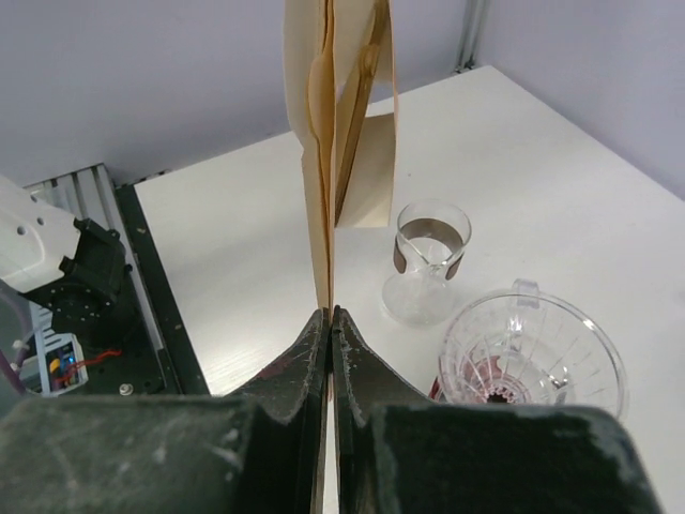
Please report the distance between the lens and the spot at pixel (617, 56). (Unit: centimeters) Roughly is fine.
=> The distance between the lens and the spot at pixel (617, 56) is 62 cm.
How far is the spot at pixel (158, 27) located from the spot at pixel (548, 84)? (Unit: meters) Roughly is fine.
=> The actual distance between the spot at pixel (158, 27) and the spot at pixel (548, 84) is close to 0.64 m.
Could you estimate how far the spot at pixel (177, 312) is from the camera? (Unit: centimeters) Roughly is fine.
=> The distance between the lens and the spot at pixel (177, 312) is 52 cm.
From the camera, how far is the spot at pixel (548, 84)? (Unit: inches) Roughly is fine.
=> The spot at pixel (548, 84) is at a depth of 29 in.
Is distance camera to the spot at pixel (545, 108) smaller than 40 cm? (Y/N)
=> N.
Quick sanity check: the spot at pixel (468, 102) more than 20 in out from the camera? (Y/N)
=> Y.
